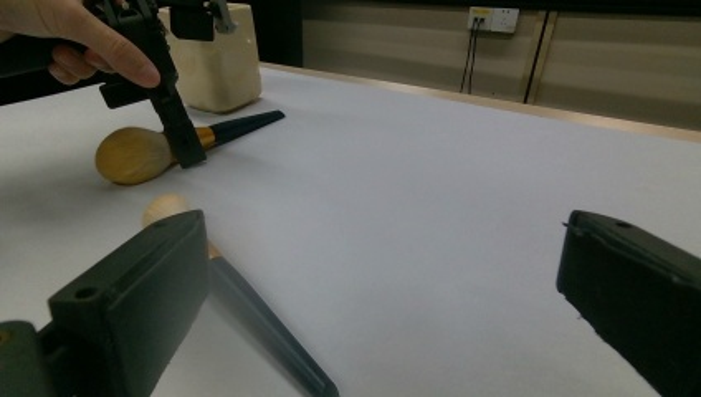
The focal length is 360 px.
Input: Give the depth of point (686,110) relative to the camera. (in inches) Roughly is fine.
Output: 47 in.
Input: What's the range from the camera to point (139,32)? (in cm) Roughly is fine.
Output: 24 cm.
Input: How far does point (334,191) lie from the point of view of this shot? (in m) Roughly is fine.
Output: 0.28 m.
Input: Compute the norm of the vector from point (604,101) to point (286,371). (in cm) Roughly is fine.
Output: 155 cm.
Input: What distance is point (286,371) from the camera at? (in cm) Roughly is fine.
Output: 16 cm.
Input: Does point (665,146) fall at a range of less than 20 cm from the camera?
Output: No.
